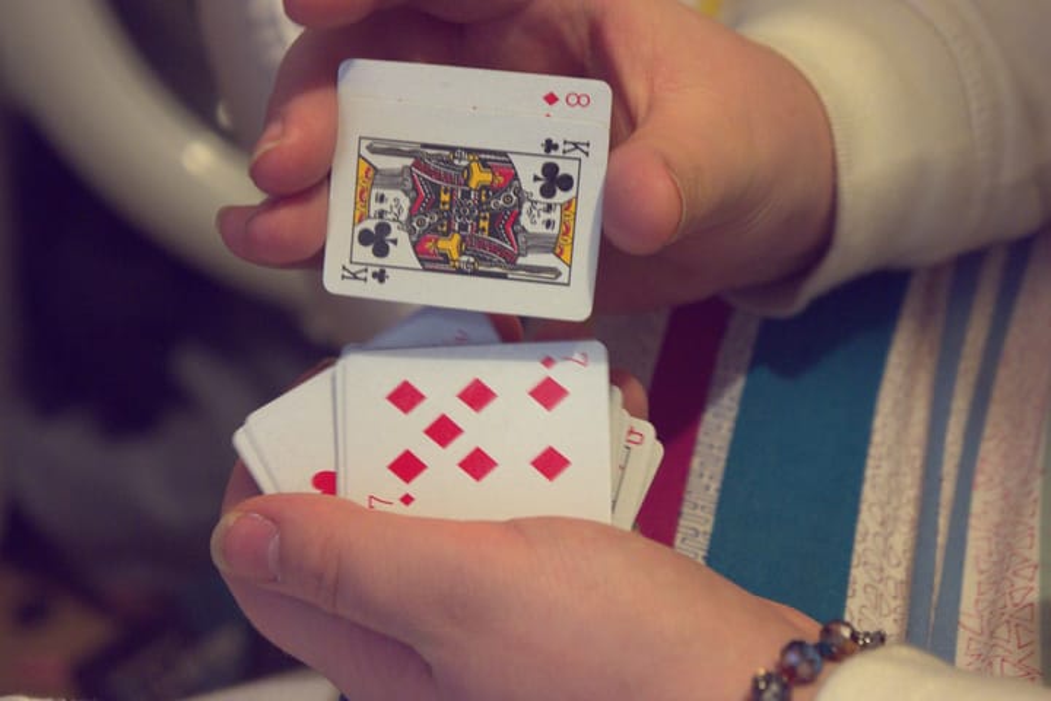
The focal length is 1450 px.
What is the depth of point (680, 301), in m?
0.384
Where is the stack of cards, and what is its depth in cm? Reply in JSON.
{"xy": [459, 427], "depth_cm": 33.2}
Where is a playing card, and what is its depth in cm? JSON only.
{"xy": [467, 189], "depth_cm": 34.1}
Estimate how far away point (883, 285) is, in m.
0.391
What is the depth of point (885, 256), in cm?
38.1
